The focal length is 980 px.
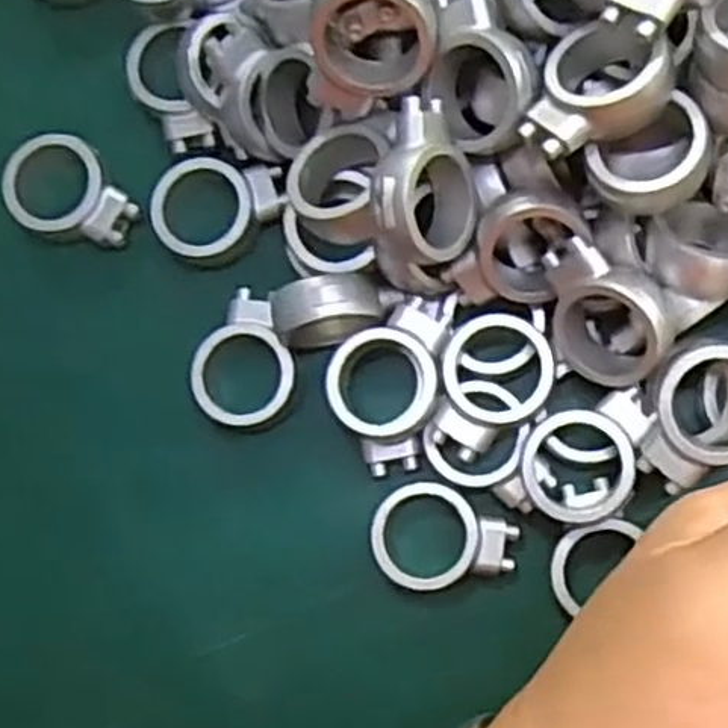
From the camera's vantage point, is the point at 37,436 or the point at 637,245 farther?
the point at 37,436

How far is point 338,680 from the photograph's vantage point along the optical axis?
237mm

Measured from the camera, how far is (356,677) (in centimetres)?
23.5

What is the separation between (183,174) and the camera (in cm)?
25.5

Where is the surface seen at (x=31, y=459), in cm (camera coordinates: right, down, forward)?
(-8.4, 2.5, 25.9)

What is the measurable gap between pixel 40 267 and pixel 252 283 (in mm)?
57

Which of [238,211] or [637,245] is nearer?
[637,245]

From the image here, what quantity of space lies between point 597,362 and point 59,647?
0.494 feet

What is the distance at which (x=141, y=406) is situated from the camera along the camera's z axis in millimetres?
257

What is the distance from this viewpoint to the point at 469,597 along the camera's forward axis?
0.771 ft

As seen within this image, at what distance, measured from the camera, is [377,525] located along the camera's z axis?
23.3 cm

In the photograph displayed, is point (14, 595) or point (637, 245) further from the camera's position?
point (14, 595)

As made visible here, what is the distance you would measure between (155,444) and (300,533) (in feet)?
0.145

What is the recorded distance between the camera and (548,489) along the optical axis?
0.230 m

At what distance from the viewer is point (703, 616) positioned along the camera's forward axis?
15.2 centimetres

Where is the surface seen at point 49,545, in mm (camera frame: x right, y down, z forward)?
(-79, 46, 256)

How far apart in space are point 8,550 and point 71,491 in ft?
0.071

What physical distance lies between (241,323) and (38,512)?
0.072 meters

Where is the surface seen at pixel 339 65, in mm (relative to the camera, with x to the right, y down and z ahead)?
(-5, -64, 215)

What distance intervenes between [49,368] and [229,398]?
0.052 m

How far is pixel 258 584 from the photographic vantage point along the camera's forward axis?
246 millimetres
